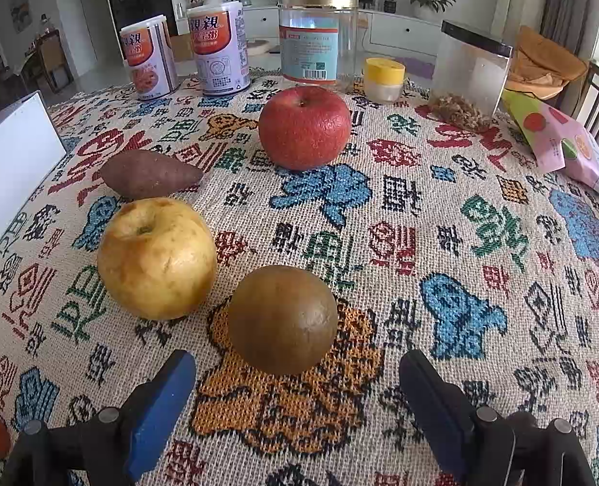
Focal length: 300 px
Depth reading at the spot at (x=243, y=195), in cm?
Approximately 20 centimeters.
Please report the distance between the lens and the spot at (x=464, y=286). Give it in cm.
Approximately 16 centimeters.
What distance separates the spot at (x=371, y=27) from the camera, in cm?
Approximately 188 centimeters.
